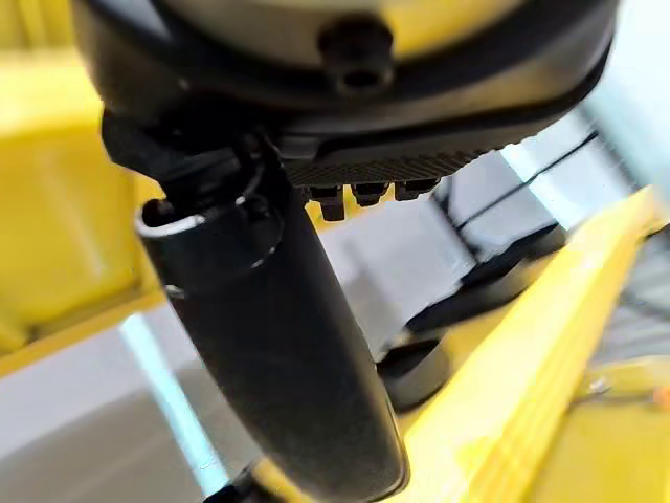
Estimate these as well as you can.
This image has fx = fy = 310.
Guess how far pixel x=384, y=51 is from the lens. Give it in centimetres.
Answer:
4.4
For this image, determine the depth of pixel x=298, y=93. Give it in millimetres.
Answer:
49
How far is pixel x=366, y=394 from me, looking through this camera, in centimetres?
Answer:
7.3
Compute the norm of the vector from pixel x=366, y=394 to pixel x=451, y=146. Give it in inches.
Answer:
2.2
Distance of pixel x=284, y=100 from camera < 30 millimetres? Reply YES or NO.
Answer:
NO
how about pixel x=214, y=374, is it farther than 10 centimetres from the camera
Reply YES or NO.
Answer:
NO
